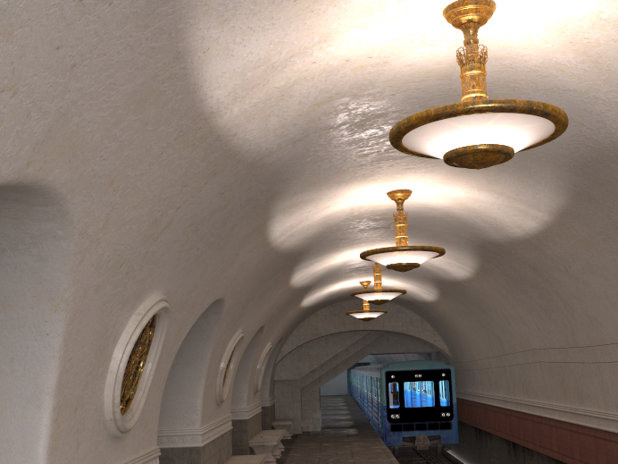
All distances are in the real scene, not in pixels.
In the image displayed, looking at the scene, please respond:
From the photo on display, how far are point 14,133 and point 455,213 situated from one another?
7.75 meters

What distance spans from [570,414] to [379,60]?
890 cm

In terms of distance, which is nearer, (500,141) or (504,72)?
(500,141)

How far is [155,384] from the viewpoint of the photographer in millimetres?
7844

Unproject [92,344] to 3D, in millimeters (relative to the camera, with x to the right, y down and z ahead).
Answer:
(-1506, 784, 5515)

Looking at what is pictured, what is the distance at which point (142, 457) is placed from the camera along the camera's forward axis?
7419 mm

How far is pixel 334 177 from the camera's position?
8055 mm

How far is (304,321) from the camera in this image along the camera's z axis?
23.5 m

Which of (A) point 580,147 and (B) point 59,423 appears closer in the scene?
(B) point 59,423

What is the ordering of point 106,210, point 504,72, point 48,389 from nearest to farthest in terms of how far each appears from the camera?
point 106,210 < point 48,389 < point 504,72

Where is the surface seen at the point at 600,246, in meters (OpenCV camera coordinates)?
(3.16, 0.15, 8.51)

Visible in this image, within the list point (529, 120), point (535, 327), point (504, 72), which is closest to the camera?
point (529, 120)

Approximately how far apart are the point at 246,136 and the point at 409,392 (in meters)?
18.2

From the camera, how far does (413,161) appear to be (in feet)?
26.5

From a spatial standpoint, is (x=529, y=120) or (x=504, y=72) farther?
(x=504, y=72)

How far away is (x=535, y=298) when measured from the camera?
475 inches

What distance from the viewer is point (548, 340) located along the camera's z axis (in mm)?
12664

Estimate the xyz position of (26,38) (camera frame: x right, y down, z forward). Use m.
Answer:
(-1.01, -0.69, 2.89)

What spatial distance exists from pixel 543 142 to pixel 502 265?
7551mm

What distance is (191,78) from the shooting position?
4186mm

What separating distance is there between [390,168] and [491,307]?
756cm

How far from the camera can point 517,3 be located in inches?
181

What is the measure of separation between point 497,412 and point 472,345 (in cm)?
195
